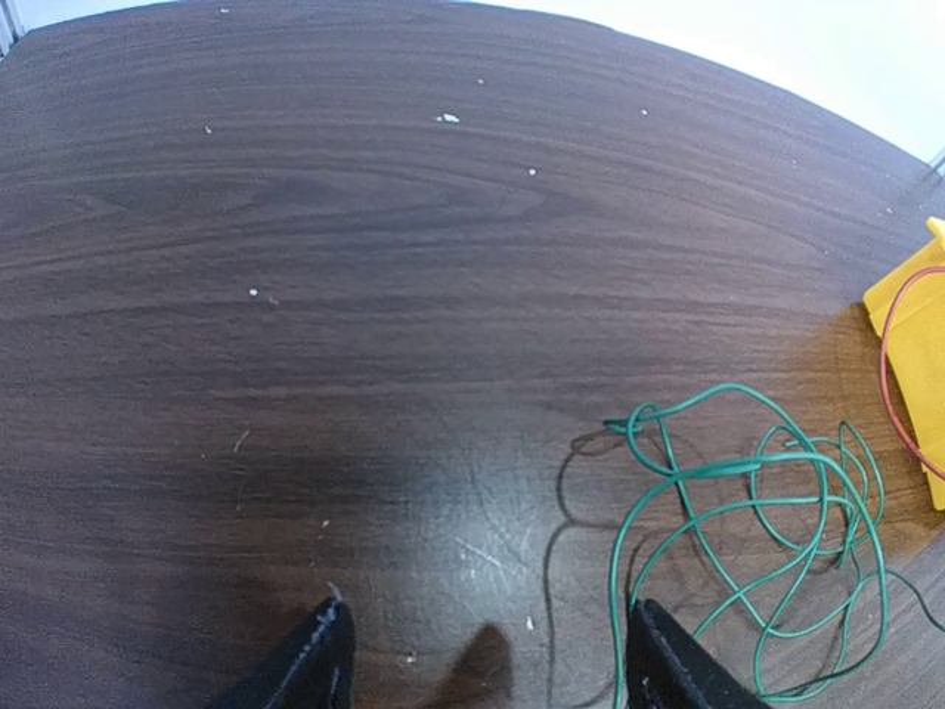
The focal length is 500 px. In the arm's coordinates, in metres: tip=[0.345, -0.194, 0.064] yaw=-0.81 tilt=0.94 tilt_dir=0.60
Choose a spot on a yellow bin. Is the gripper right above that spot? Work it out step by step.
Yellow bin: pixel (917, 333)
Where the gripper would land: (452, 623)
Offset right in the image ≈ 0.263 m
Offset up in the image ≈ 0.127 m
Image right, in the arm's axes = (cos(yaw), sin(yaw)) = (cos(-0.81), sin(-0.81)) = (0.689, -0.724)
Image up, in the arm's axes = (-sin(yaw), cos(yaw)) = (0.724, 0.689)
Move = offset right × image right + offset up × image up = 0.263 × (0.689, -0.724) + 0.127 × (0.724, 0.689) = (0.273, -0.103) m
Target = tip + move = (0.345, -0.194) + (0.273, -0.103) = (0.618, -0.297) m
Distance to move = √(0.273² + (-0.103)²) = 0.292 m
Lined up (within 0.02 m)? 0.292 ≥ 0.02, so no
